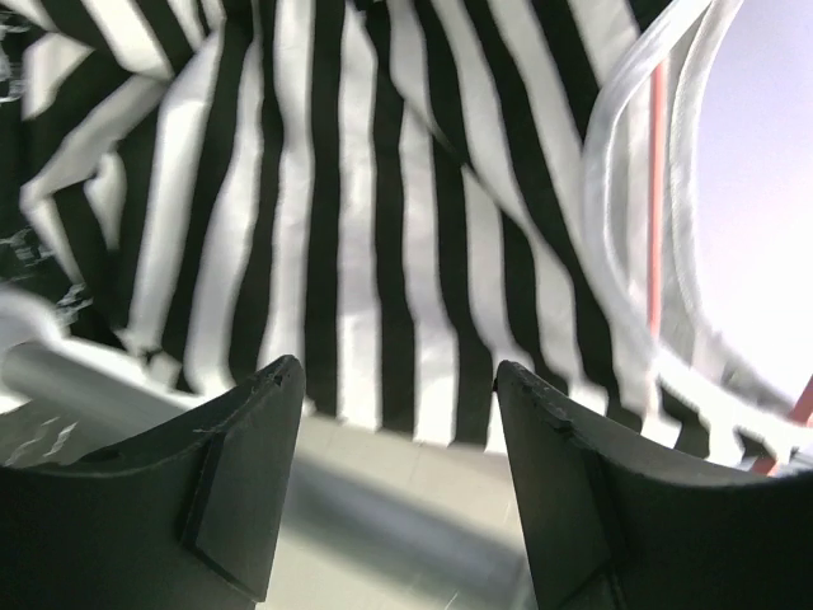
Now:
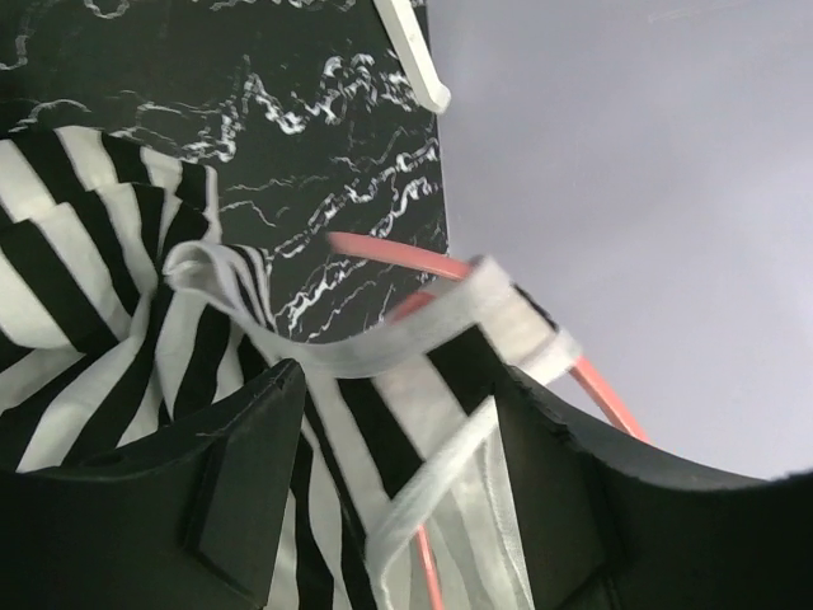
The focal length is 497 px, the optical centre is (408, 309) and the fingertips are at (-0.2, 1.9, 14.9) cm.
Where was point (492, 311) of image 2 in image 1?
out of view
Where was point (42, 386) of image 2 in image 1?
[151, 109]
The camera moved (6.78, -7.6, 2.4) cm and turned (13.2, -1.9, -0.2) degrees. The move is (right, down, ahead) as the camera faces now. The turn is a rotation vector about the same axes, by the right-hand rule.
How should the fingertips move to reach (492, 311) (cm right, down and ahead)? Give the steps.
In image 1: out of view, so can't triangulate
Depth ≈ 16.0 cm
Right of the camera = (x − centre x) × depth / focal length = (492 − 408) × 16.0 / 497 = 2.7 cm
Down from the camera = (y − centre y) × depth / focal length = (311 − 309) × 16.0 / 497 = 0.1 cm
Offset = (right, down, depth) − fingertips = (2.7, 0.1, 16.0) − (-0.2, 1.9, 14.9) = (2.9, -1.8, 1.1) cm
Would the fingertips close on that exact spot? no
